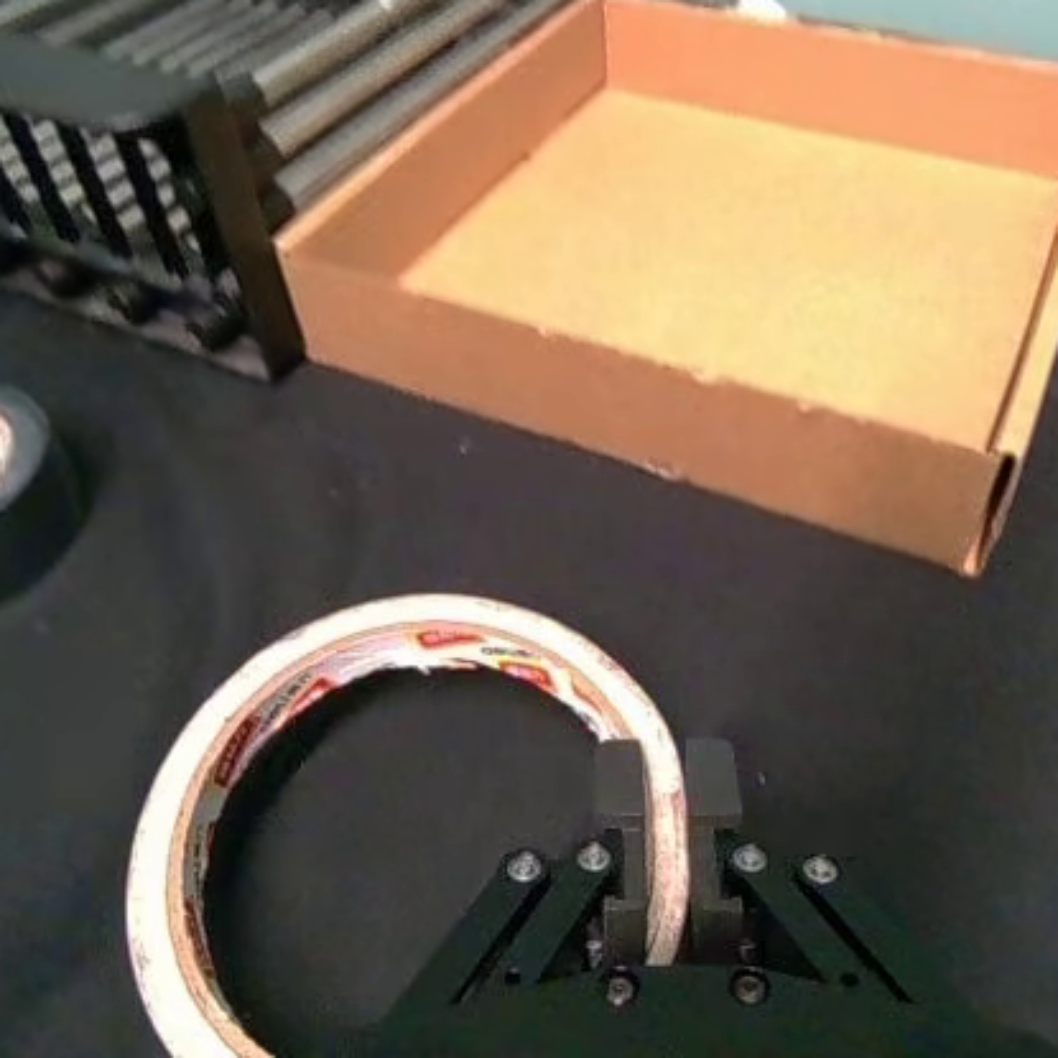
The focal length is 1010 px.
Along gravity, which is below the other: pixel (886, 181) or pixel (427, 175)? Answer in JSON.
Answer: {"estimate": "pixel (886, 181)"}
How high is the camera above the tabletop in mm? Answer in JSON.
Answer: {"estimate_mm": 189}
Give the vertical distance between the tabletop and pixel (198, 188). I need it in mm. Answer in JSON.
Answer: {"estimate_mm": 64}
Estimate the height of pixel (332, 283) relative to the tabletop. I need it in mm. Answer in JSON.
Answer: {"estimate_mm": 33}
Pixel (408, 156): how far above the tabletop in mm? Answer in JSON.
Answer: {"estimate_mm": 36}
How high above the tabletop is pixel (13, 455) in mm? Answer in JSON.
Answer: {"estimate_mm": 24}
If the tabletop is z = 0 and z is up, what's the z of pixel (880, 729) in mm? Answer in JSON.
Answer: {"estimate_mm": 0}
